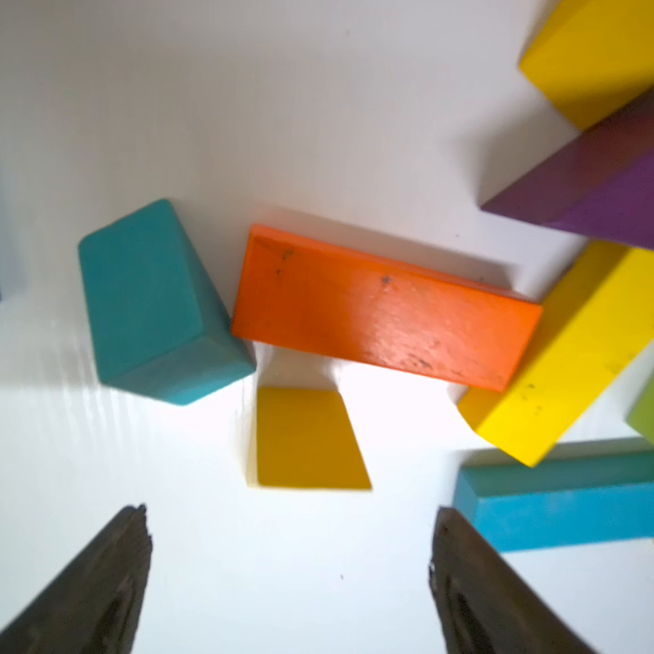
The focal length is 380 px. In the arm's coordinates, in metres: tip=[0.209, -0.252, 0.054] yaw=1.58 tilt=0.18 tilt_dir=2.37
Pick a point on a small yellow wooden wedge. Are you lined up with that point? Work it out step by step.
Small yellow wooden wedge: pixel (306, 438)
Going straight down, the gripper lands at: (276, 422)
Error right in the picture ≈ 0.007 m
Error up in the picture ≈ 0.010 m, ignoring height (the point only appears below the landing spot because of the viewpoint)
Picture right, in the arm's axes = (cos(yaw), sin(yaw)) = (cos(1.58), sin(1.58)) = (-0.009, 1.000)
Picture up, in the arm's axes = (-sin(yaw), cos(yaw)) = (-1.000, -0.009)
Move = error right × picture right + error up × picture up = 0.007 × (-0.009, 1.000) + 0.010 × (-1.000, -0.009) = (-0.010, 0.007) m
Target = tip + move = (0.209, -0.252) + (-0.010, 0.007) = (0.199, -0.245) m
Length of the move = √((-0.010)² + 0.007²) = 0.012 m
Lined up (within 0.02 m)? 0.012 < 0.02, so yes
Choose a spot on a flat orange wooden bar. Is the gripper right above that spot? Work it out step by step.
Flat orange wooden bar: pixel (386, 309)
Going straight down, the gripper lands at: (276, 422)
Error right in the picture ≈ 0.030 m
Error up in the picture ≈ 0.044 m
Picture right, in the arm's axes = (cos(yaw), sin(yaw)) = (cos(1.58), sin(1.58)) = (-0.009, 1.000)
Picture up, in the arm's axes = (-sin(yaw), cos(yaw)) = (-1.000, -0.009)
Move = error right × picture right + error up × picture up = 0.030 × (-0.009, 1.000) + 0.044 × (-1.000, -0.009) = (-0.044, 0.030) m
Target = tip + move = (0.209, -0.252) + (-0.044, 0.030) = (0.165, -0.222) m
Length of the move = √((-0.044)² + 0.030²) = 0.053 m
Lined up (within 0.02 m)? 0.053 ≥ 0.02, so no
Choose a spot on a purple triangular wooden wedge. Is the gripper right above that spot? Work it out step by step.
Purple triangular wooden wedge: pixel (645, 167)
Going straight down, the gripper lands at: (276, 422)
Error right in the picture ≈ 0.082 m
Error up in the picture ≈ 0.078 m
Picture right, in the arm's axes = (cos(yaw), sin(yaw)) = (cos(1.58), sin(1.58)) = (-0.009, 1.000)
Picture up, in the arm's axes = (-sin(yaw), cos(yaw)) = (-1.000, -0.009)
Move = error right × picture right + error up × picture up = 0.082 × (-0.009, 1.000) + 0.078 × (-1.000, -0.009) = (-0.079, 0.081) m
Target = tip + move = (0.209, -0.252) + (-0.079, 0.081) = (0.130, -0.171) m
Length of the move = √((-0.079)² + 0.081²) = 0.113 m
Lined up (within 0.02 m)? 0.113 ≥ 0.02, so no
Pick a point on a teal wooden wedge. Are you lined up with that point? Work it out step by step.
Teal wooden wedge: pixel (154, 301)
Going straight down, the gripper lands at: (276, 422)
Error right in the picture ≈ -0.032 m
Error up in the picture ≈ 0.049 m
Picture right, in the arm's axes = (cos(yaw), sin(yaw)) = (cos(1.58), sin(1.58)) = (-0.009, 1.000)
Picture up, in the arm's axes = (-sin(yaw), cos(yaw)) = (-1.000, -0.009)
Move = error right × picture right + error up × picture up = -0.032 × (-0.009, 1.000) + 0.049 × (-1.000, -0.009) = (-0.049, -0.032) m
Target = tip + move = (0.209, -0.252) + (-0.049, -0.032) = (0.160, -0.284) m
Length of the move = √((-0.049)² + (-0.032)²) = 0.059 m
Lined up (within 0.02 m)? 0.059 ≥ 0.02, so no
